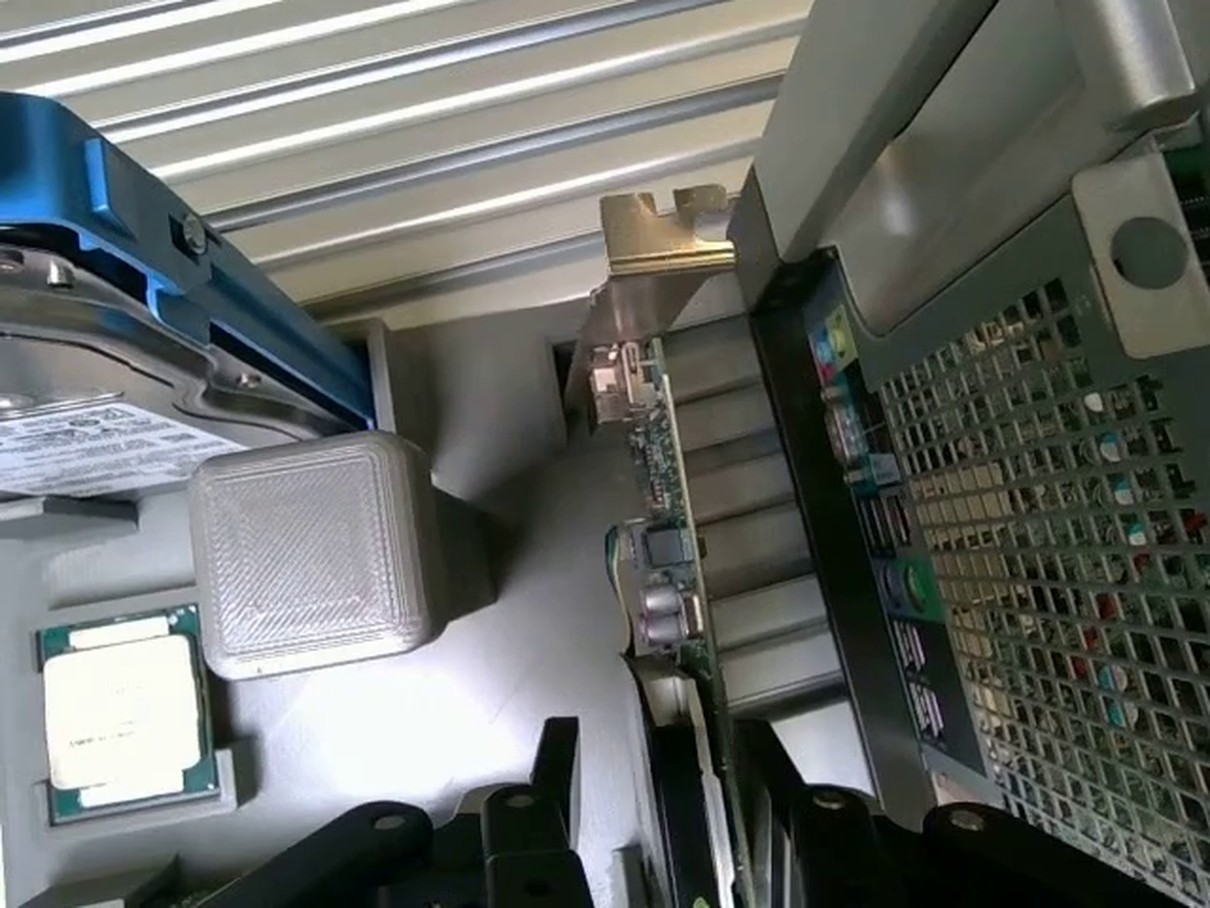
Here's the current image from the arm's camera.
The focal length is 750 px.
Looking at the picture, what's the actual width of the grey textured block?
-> 32 millimeters
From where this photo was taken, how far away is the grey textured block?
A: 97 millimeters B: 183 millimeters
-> A
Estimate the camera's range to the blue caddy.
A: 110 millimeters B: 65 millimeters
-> A
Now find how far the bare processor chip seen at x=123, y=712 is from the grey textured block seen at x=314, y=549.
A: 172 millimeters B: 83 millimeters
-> A
